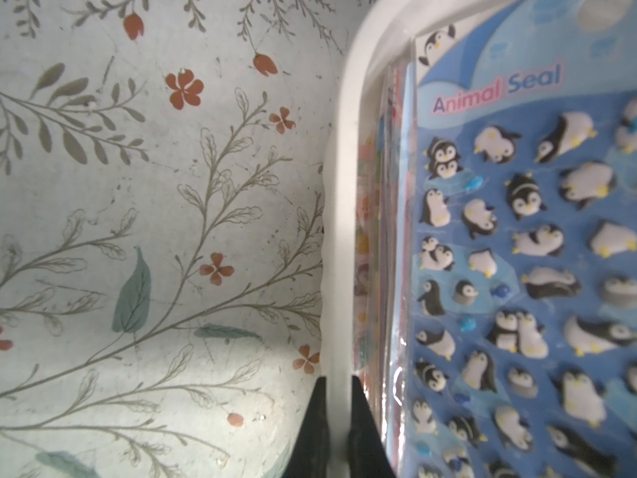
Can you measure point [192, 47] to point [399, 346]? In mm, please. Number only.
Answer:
156
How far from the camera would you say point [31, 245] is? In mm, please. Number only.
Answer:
118
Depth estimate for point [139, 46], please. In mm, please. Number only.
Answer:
124
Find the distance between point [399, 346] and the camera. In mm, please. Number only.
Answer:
109
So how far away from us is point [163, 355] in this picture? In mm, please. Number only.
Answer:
127
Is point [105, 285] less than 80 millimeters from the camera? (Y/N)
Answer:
N
